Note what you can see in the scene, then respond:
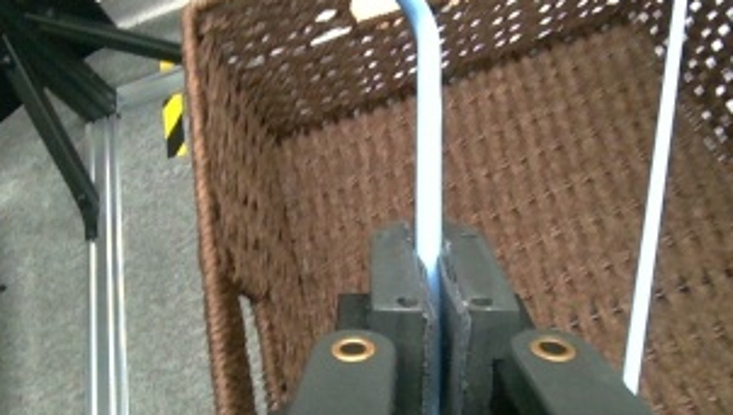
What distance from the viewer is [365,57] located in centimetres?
33.6

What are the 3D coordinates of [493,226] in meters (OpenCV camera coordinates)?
(0.075, 0.012, 0.310)

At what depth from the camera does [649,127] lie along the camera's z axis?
314 mm

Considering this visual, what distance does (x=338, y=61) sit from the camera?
333 millimetres

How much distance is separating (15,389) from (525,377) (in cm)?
124.2

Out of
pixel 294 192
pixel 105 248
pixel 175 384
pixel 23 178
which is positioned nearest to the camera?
pixel 294 192

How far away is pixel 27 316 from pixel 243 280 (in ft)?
3.592

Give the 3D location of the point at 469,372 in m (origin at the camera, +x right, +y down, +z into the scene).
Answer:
(0.016, 0.025, 0.079)

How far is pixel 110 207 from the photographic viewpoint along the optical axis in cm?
115.9

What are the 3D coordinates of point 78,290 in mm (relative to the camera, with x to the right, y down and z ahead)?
(-598, 172, 1086)

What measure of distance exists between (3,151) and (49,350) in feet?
1.889

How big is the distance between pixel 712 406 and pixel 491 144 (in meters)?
0.184

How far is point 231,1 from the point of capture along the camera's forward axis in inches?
11.12

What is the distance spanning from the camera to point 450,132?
0.345 meters

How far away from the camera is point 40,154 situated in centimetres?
128.6

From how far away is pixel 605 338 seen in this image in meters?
0.269

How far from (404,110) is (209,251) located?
19.2 centimetres

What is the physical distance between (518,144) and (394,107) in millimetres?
87

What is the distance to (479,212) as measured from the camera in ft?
1.038

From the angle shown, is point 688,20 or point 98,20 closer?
point 688,20

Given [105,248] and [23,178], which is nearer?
[105,248]

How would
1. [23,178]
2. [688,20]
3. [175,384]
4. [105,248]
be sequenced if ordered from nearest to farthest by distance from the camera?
[688,20], [175,384], [105,248], [23,178]

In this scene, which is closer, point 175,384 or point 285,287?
point 285,287
